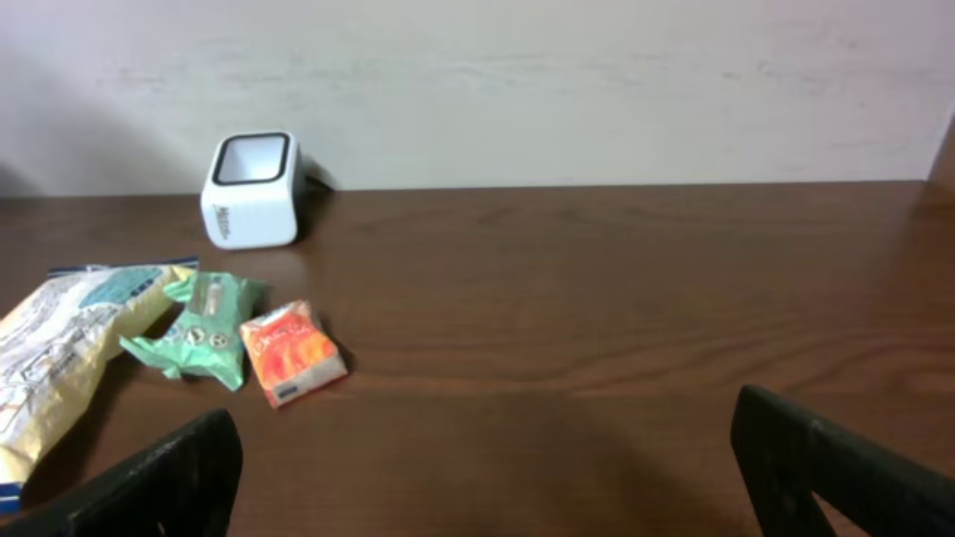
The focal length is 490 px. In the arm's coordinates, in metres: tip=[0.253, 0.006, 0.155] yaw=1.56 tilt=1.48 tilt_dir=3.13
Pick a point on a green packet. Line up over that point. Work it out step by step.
Green packet: at (200, 349)
Where the gripper would land: below the image
Error right in the image ≈ -0.187 m
Error up in the image ≈ 0.189 m
Image right, in the arm's axes = (cos(yaw), sin(yaw)) = (cos(1.56), sin(1.56)) = (0.011, 1.000)
Image up, in the arm's axes = (-sin(yaw), cos(yaw)) = (-1.000, 0.011)
Move = error right * image right + error up * image up = -0.187 * (0.011, 1.000) + 0.189 * (-1.000, 0.011) = (-0.191, -0.185) m
New position = tip + move = (0.253, 0.006) + (-0.191, -0.185) = (0.062, -0.179) m
Length of the move = sqrt((-0.191)^2 + (-0.185)^2) = 0.266 m
Lined up to begin with (within 0.02 m)? 0.266 >= 0.02, so no
